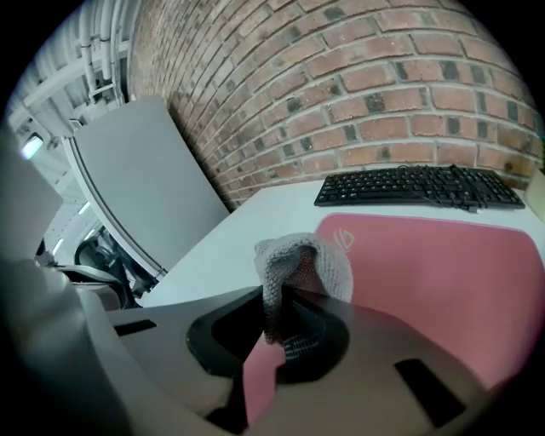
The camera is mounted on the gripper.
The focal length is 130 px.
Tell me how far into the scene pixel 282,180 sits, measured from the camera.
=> 468 mm
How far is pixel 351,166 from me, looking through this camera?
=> 296 mm
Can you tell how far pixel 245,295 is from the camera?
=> 85 mm
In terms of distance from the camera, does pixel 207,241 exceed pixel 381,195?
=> yes
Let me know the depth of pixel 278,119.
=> 316 mm
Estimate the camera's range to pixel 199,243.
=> 382 mm
